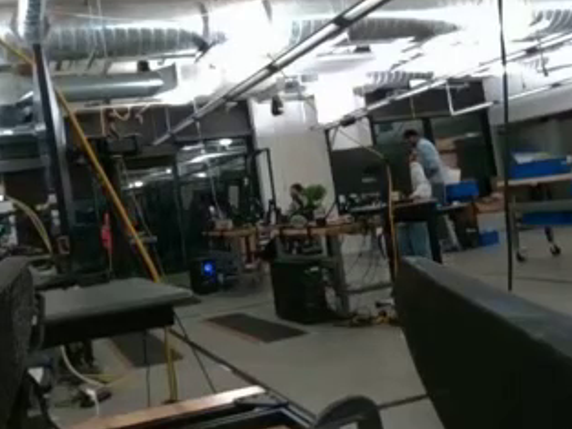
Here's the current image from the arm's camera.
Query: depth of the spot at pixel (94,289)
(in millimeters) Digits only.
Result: 1391
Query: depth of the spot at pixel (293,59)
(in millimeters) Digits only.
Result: 5362
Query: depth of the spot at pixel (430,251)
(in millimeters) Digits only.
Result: 4988
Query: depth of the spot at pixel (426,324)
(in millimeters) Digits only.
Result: 104
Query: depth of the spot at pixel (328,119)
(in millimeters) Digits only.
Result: 5989
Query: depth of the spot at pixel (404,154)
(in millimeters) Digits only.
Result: 4904
